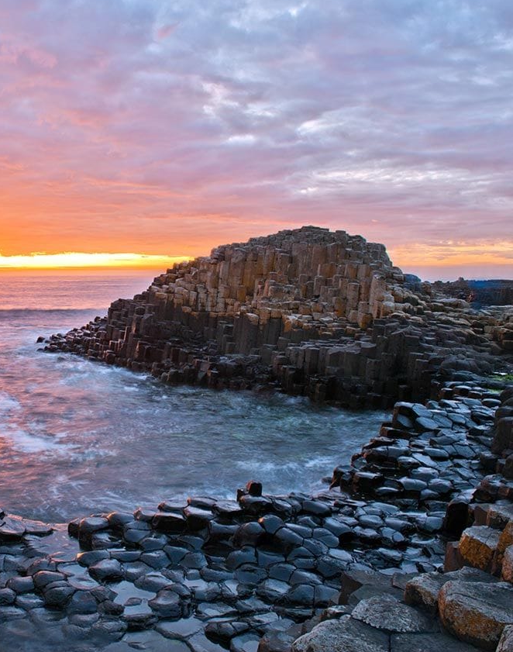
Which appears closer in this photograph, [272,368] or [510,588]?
[510,588]

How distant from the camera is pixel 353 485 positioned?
9.26 m

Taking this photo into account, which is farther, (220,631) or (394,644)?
(220,631)

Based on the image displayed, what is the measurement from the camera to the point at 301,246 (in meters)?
27.5

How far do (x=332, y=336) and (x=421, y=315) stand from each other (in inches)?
163

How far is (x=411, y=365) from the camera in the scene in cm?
1713

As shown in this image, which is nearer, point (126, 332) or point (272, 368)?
point (272, 368)

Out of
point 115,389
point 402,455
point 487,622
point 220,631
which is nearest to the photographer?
point 487,622

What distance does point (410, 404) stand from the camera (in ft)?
40.8

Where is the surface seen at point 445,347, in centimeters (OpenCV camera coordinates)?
(598, 69, 1804)

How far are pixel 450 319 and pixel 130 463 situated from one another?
1444cm

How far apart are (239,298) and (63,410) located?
464 inches

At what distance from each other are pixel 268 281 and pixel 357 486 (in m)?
16.8

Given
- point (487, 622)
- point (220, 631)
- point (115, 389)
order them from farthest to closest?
point (115, 389)
point (220, 631)
point (487, 622)

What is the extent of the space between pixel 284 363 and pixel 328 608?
15058 millimetres

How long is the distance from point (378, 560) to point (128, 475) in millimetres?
5742

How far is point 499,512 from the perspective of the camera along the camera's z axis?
539 cm

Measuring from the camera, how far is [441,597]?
3797mm

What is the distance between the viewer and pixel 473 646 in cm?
348

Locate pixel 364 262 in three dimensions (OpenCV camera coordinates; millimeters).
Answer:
(5073, -2982, 26705)

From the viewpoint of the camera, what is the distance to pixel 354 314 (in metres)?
22.2

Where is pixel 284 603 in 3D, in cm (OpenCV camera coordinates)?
(29, 288, 590)

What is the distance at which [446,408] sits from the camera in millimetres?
12660
